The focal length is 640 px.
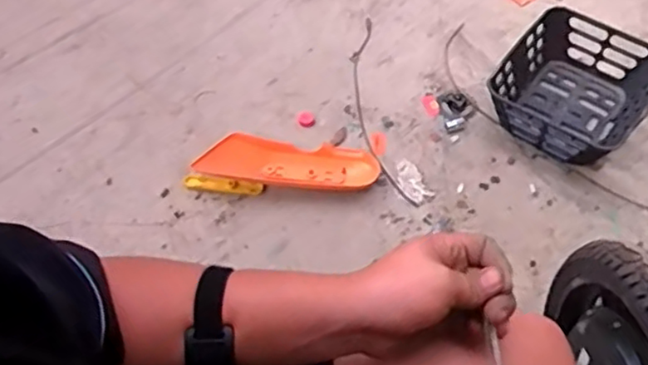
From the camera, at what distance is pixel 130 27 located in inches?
60.55

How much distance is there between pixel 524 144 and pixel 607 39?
0.329 m

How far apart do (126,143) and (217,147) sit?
0.692 ft

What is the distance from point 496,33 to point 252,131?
660 mm

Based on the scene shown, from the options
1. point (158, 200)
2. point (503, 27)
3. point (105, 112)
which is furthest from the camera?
point (503, 27)

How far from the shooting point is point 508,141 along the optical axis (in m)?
1.343

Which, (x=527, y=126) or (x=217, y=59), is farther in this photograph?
(x=217, y=59)

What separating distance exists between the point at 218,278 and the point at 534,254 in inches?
33.02

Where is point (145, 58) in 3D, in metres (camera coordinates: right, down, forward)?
(-0.415, -0.289, 1.475)

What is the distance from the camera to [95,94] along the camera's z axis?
1.409 meters

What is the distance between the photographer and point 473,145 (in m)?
1.335

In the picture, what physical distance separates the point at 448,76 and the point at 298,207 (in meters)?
0.501

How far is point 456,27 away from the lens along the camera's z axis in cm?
155.9

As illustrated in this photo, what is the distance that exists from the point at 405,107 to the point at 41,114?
0.789m

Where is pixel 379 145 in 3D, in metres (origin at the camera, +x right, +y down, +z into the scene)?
(0.115, -0.078, 1.324)

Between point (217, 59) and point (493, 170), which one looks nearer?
point (493, 170)

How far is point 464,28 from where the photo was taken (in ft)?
5.101

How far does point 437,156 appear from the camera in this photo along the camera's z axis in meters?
1.318

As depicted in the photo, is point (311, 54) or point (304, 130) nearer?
point (304, 130)

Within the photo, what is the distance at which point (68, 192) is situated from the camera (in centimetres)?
126.3

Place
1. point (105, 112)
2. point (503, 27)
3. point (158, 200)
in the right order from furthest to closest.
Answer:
point (503, 27), point (105, 112), point (158, 200)

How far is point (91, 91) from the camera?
4.644ft

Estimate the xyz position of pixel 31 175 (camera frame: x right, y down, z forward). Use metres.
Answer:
(-0.588, -0.014, 1.280)
